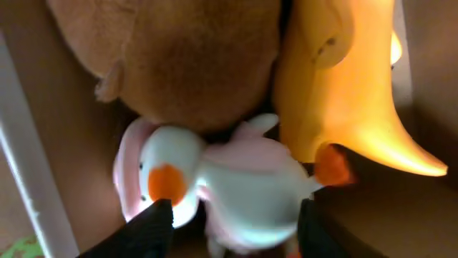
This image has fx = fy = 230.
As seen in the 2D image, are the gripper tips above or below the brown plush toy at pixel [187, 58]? below
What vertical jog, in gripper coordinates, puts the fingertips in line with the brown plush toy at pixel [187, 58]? 5.8 centimetres up
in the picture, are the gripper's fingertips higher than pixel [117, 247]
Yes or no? yes
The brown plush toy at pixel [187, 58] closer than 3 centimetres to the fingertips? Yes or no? no
